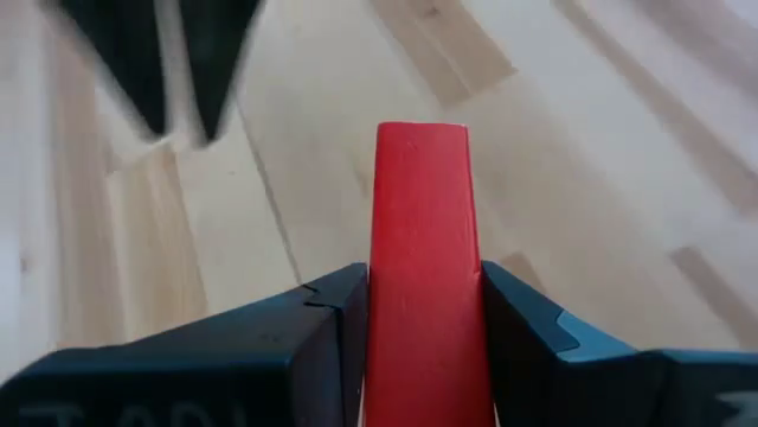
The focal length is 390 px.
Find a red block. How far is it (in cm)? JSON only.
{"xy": [428, 371], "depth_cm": 8.3}
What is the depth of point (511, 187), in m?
0.153
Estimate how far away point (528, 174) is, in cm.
15.3
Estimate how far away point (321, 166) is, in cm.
17.8
